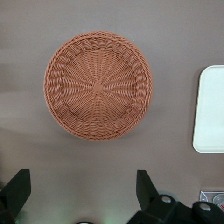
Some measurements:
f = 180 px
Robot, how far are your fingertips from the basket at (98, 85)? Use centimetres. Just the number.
38.6
